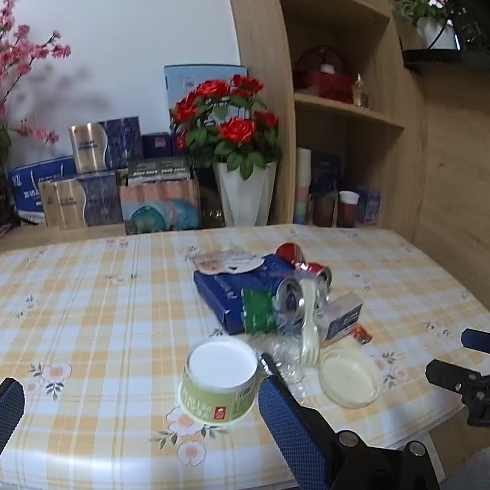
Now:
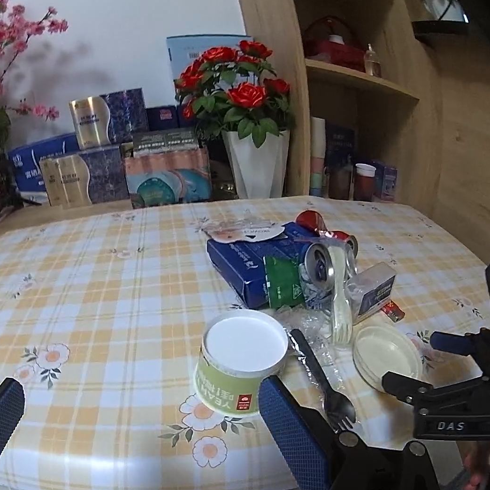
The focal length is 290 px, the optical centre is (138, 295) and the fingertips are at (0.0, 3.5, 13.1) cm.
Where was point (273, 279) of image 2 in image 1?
[249, 309]
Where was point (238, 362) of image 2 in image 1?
[216, 379]
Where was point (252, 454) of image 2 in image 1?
[227, 455]
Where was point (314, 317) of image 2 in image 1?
[282, 342]
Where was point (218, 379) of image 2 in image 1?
[198, 394]
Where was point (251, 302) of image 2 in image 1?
[230, 328]
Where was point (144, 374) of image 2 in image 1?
[136, 388]
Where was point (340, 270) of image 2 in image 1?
[309, 300]
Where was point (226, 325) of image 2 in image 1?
[206, 349]
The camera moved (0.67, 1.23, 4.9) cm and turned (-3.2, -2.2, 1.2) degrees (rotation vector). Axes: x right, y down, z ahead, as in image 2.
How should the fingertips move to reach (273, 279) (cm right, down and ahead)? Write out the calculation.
Same point in image 1: (249, 309)
Lens distortion: too large to triangulate
Depth by eye ≈ 27.6 cm
Right of the camera ≈ 14.0 cm
Down from the camera ≈ -1.6 cm
Offset = (right, down, depth) - fingertips = (14.0, -1.6, 27.6) - (0.0, 3.5, 13.1) = (14.0, -5.1, 14.5) cm
Between the fingers? no
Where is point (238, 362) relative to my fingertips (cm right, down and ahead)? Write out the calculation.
Same point in image 1: (216, 379)
Lens distortion: too large to triangulate
Depth by eye ≈ 20.3 cm
Right of the camera ≈ 7.5 cm
Down from the camera ≈ 5.0 cm
Offset = (right, down, depth) - fingertips = (7.5, 5.0, 20.3) - (0.0, 3.5, 13.1) = (7.5, 1.5, 7.2) cm
Between the fingers? no
